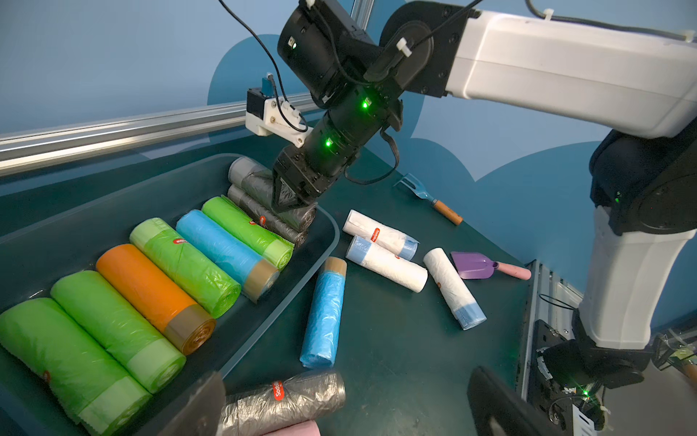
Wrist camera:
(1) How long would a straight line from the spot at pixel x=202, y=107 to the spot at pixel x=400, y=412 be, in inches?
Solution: 22.5
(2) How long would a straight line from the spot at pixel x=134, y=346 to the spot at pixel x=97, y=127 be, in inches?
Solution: 12.1
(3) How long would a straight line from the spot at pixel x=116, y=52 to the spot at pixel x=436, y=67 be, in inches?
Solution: 16.6
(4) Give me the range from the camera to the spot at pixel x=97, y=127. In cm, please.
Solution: 34.7
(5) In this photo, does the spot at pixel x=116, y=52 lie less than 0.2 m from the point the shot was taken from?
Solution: no
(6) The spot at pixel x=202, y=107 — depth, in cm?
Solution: 45.4
